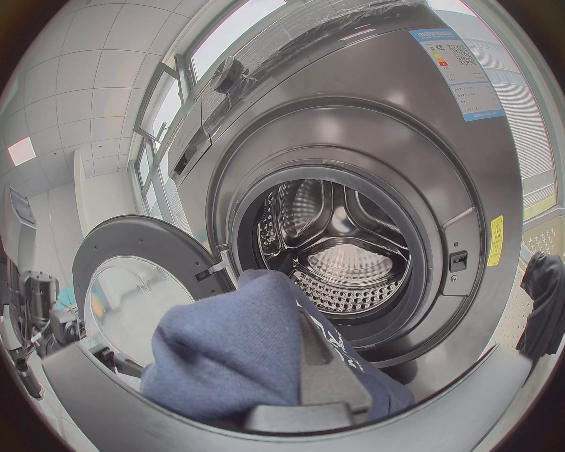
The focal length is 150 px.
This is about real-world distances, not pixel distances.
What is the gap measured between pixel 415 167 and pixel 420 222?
5.4 centimetres

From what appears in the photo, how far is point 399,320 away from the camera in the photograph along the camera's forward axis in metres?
0.155

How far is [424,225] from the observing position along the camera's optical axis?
0.120m

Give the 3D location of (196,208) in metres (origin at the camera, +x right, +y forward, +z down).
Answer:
(-0.196, 0.315, -0.038)

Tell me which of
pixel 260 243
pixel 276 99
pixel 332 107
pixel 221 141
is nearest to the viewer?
pixel 332 107

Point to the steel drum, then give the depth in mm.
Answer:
(346, 259), 474 mm

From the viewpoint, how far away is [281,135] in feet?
0.560

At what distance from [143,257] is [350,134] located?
0.398 meters

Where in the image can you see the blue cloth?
(235, 348)

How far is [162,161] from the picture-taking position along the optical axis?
77.02 inches

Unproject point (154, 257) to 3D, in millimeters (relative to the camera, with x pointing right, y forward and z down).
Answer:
(-257, 247, 63)

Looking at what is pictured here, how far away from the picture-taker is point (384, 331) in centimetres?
17.2

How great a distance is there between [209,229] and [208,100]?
0.254 meters

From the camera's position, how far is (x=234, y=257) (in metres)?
0.291

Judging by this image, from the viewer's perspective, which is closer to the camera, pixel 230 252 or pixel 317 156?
pixel 317 156

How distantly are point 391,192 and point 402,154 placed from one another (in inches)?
1.52

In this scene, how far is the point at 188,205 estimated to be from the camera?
33.5cm

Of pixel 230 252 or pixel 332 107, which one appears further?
pixel 230 252

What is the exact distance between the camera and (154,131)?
6.153 ft
